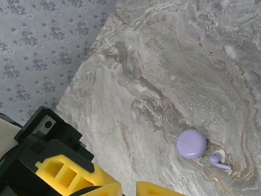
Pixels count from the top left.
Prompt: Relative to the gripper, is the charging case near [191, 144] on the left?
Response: Nope.

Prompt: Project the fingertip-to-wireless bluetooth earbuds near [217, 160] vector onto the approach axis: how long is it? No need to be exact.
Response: About 18 centimeters.

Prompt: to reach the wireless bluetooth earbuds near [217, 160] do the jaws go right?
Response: Yep.

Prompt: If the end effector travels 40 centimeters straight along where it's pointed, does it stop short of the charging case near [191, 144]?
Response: Nope.

